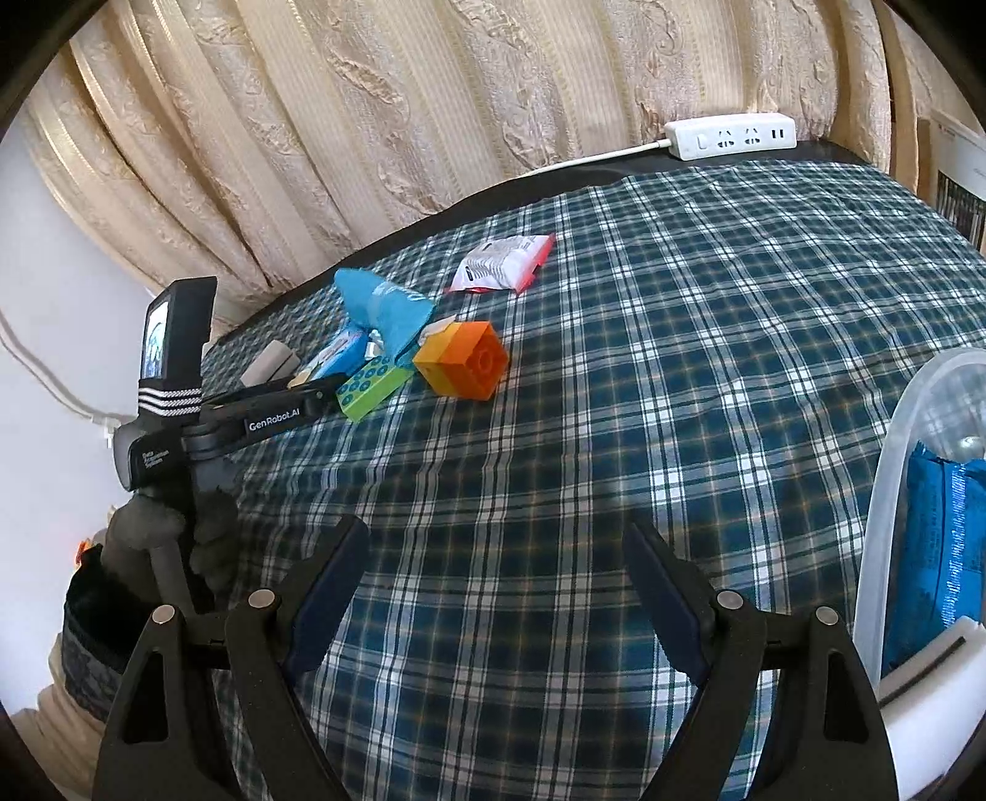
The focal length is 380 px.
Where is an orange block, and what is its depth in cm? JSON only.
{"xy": [466, 361], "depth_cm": 19.1}
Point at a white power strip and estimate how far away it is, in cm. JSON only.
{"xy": [731, 136], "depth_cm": 28.0}
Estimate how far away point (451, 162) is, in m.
0.390
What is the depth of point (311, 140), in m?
0.340
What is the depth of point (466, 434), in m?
0.202
